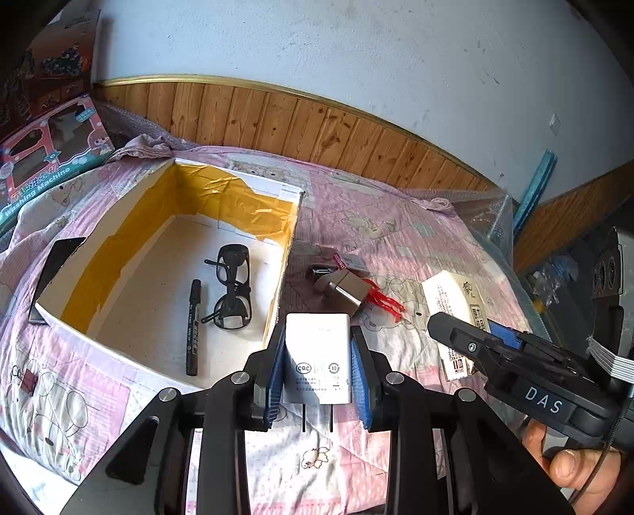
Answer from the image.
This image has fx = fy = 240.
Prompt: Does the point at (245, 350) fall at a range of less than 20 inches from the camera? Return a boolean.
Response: True

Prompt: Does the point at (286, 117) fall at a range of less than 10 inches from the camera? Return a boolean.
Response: False

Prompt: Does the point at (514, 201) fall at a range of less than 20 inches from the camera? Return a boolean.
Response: False

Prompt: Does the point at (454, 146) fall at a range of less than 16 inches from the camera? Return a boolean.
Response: False

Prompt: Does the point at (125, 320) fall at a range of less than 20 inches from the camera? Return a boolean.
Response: True

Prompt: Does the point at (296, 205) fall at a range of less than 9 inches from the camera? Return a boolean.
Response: False

